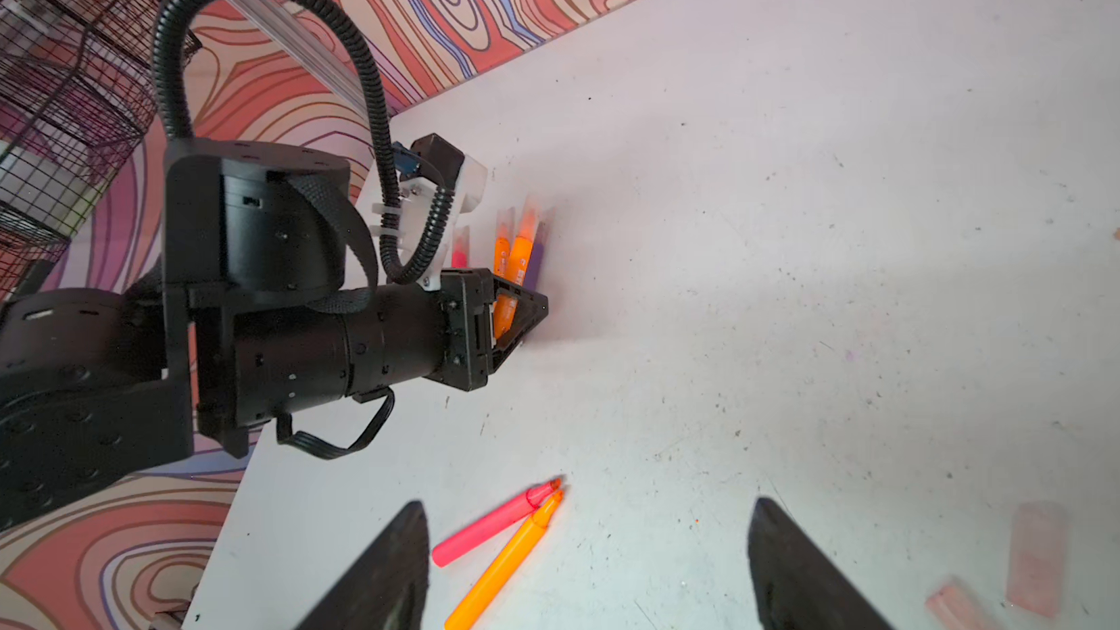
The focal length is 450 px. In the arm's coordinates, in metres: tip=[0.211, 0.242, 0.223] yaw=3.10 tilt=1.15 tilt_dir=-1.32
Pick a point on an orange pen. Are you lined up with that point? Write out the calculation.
Orange pen: pixel (532, 530)
Going straight down, the gripper lands at: (784, 564)
Gap right in the image: about -0.161 m
Gap up in the image: about 0.024 m
Image right, in the arm's axes = (cos(yaw), sin(yaw)) = (cos(3.10), sin(3.10)) = (-0.999, 0.042)
Image up, in the arm's axes = (-sin(yaw), cos(yaw)) = (-0.042, -0.999)
Move = gap right * image right + gap up * image up = -0.161 * (-0.999, 0.042) + 0.024 * (-0.042, -0.999) = (0.160, -0.031) m
Goal = tip + move = (0.211, 0.242) + (0.160, -0.031) = (0.371, 0.211) m
Length of the move = sqrt(0.160^2 + (-0.031)^2) = 0.163 m
Lined up (within 0.02 m)? 0.163 >= 0.02, so no
